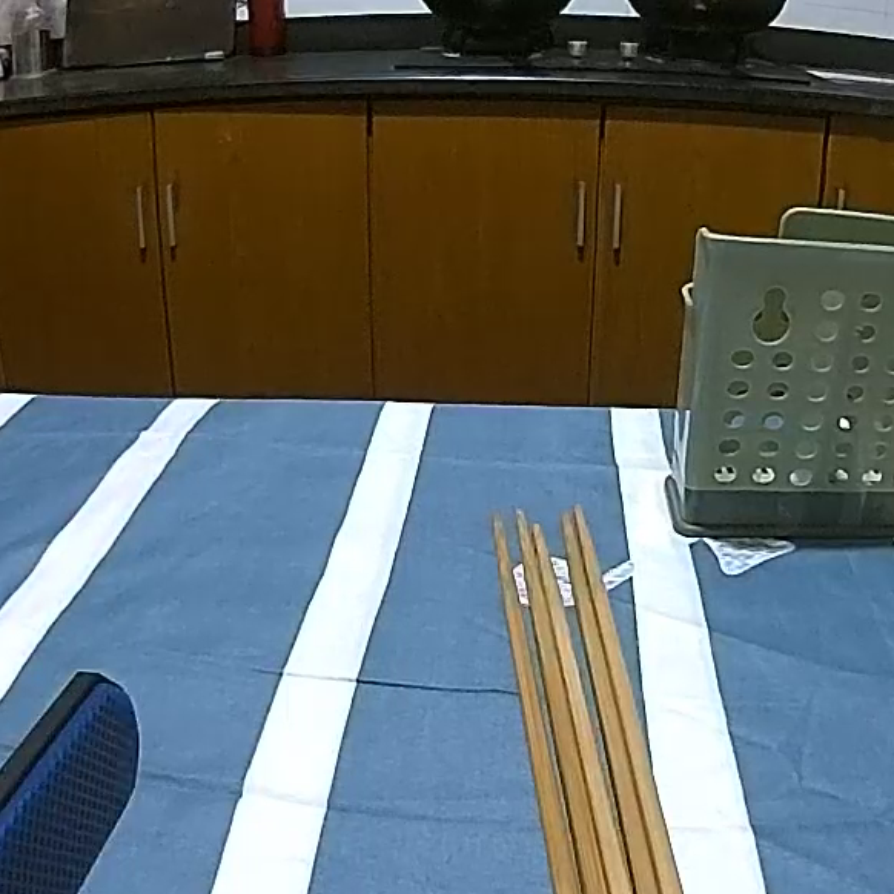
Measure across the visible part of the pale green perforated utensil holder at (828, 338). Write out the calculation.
Physical span ≈ 16.0 cm
Opposite edges: (817, 536), (843, 211)
Span in the image = sqrt((843 - 817)^2 + (536 - 211)^2) = 326 px
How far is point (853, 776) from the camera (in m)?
0.30
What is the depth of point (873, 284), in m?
0.39
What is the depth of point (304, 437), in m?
0.53
